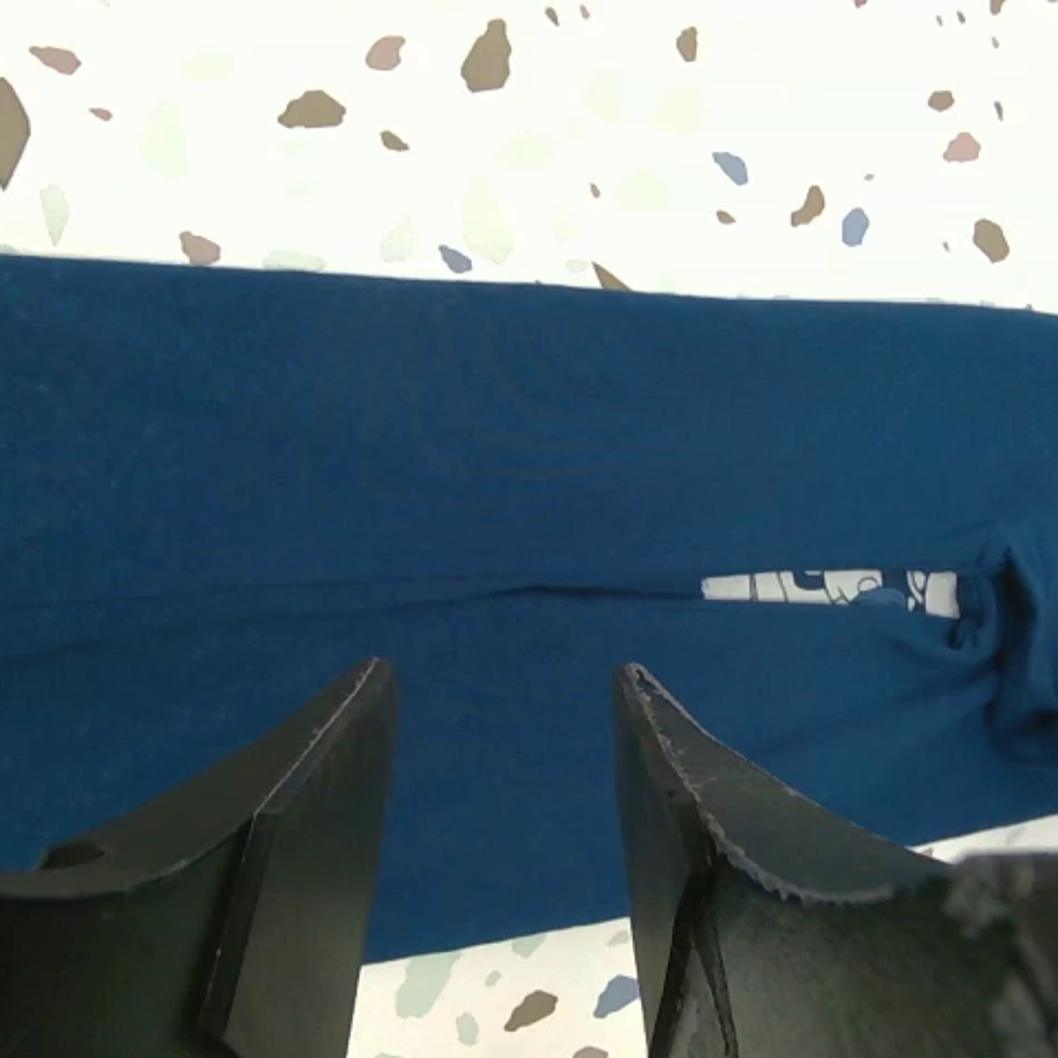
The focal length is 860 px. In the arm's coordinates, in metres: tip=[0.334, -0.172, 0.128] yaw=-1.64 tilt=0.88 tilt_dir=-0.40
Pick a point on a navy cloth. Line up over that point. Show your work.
Navy cloth: pixel (144, 497)
Where the gripper would land: (379, 610)
Offset right in the picture ≈ -0.061 m
Offset up in the picture ≈ 0.032 m
Picture right, in the arm's axes = (cos(yaw), sin(yaw)) = (cos(-1.64), sin(-1.64)) = (-0.069, -0.998)
Picture up, in the arm's axes = (-sin(yaw), cos(yaw)) = (0.998, -0.069)
Move = offset right · picture right + offset up · picture up = -0.061 · (-0.069, -0.998) + 0.032 · (0.998, -0.069) = (0.036, 0.059) m
Goal = tip + move = (0.334, -0.172) + (0.036, 0.059) = (0.370, -0.113) m
Distance to move = √(0.036² + 0.059²) = 0.069 m
Lined up before the move (within 0.02 m)? 0.069 ≥ 0.02, so no
